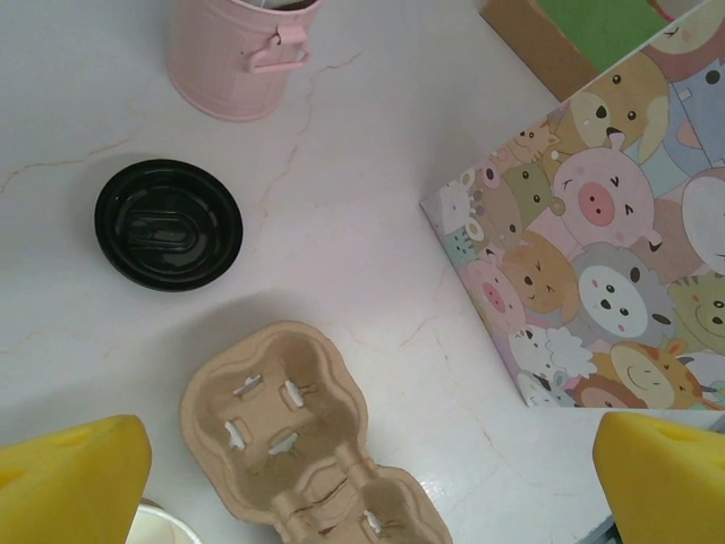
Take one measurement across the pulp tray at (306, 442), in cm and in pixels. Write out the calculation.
Actual span ≈ 9.1 cm
Edge pixels: (231, 513), (366, 429)
Apparent span = √((366 − 231)² + (513 − 429)²) = 159 px
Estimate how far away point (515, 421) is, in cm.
39.1
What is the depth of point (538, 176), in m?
0.292
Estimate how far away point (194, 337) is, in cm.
29.8
